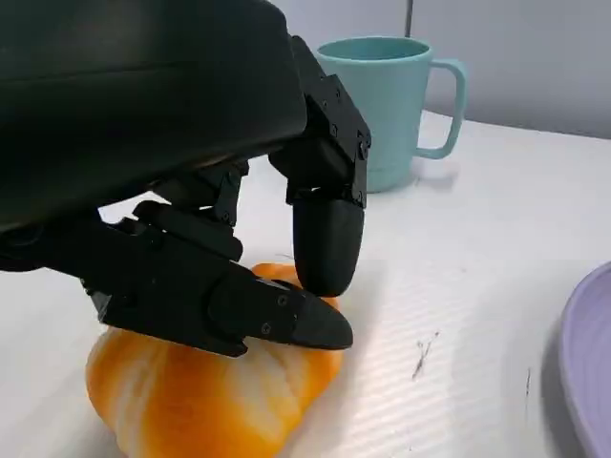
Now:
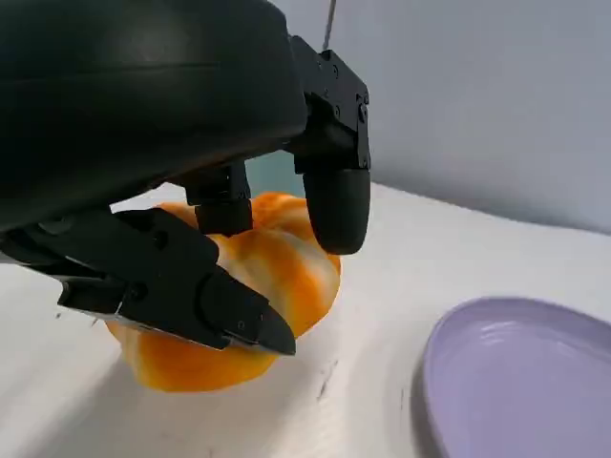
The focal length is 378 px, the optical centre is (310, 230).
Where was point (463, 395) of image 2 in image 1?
out of view
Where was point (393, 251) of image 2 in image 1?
[510, 200]
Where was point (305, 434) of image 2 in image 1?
[396, 419]
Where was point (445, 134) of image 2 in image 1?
[579, 47]
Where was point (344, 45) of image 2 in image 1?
out of view
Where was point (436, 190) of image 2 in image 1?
[568, 124]
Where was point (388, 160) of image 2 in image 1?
[499, 95]
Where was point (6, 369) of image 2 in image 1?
[96, 334]
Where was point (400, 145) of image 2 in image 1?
[515, 73]
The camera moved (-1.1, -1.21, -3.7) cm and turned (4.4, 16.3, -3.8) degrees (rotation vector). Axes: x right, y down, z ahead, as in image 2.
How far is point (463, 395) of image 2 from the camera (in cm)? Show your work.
Same point in image 1: out of view, so can't triangulate
Depth ~ 21.6 cm
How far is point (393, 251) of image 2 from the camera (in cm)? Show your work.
Same point in image 1: (510, 200)
Lens distortion: small
With the camera's turn undone = (510, 200) rotated by (-4.4, -16.3, 3.8) degrees = (388, 239)
Parallax in y = 239 - 251 = -12 px
Pixels from centre = 239 - 230 = 9 px
Depth = (focal length * move down - pixels from centre * move ahead) / parallax = (378 * (-1.21) - 9 * (-3.7)) / (-12) = (-457.38 - (-33.3)) / (-12) = -424.08 / (-12) = 35.3 cm
